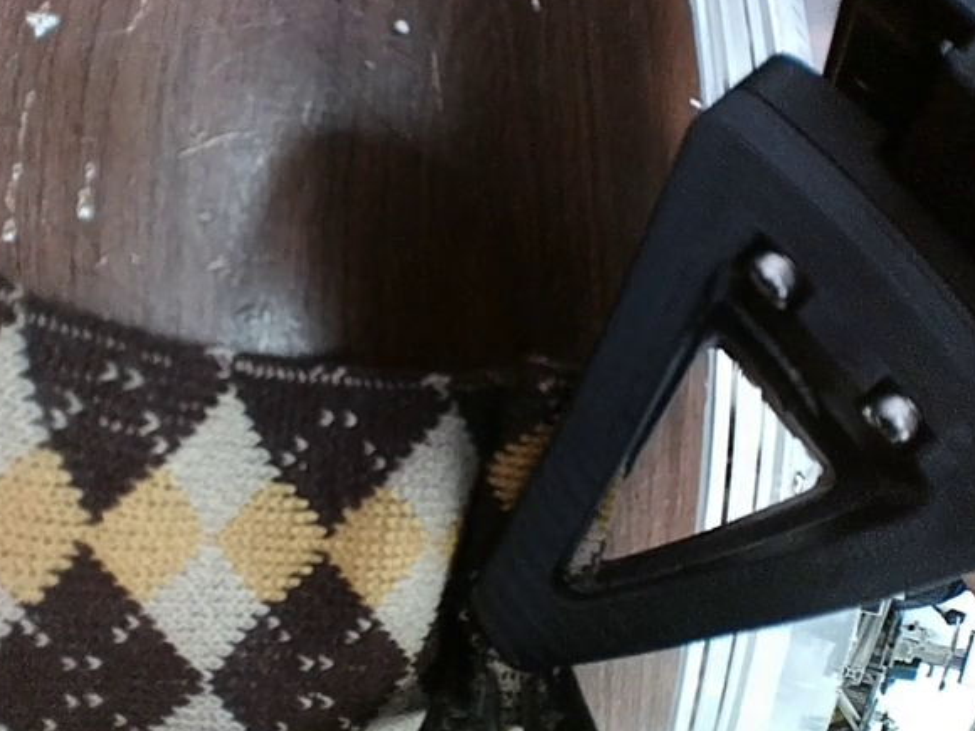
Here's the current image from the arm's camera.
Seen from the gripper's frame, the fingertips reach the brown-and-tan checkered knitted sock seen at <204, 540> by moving 3 cm left, 5 cm up and 2 cm back.
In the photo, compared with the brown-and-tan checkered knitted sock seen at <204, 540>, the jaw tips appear lower.
